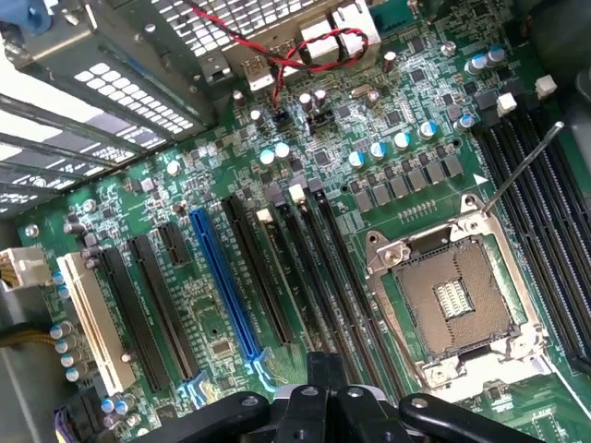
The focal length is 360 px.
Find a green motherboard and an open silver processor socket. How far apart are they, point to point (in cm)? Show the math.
Green motherboard: pixel (351, 138), depth ≈ 20.7 cm
Open silver processor socket: pixel (452, 300), depth ≈ 20.2 cm
Difference across the image ≈ 10.7 cm
Depth difference = 20.7 − 20.2 = 0.5 cm
Straight-line distance = √(difference across the image² + depth difference²) = √(10.7² + 0.5²) = 10.7 cm
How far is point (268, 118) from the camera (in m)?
0.212
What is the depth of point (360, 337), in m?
0.204
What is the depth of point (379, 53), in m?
0.204
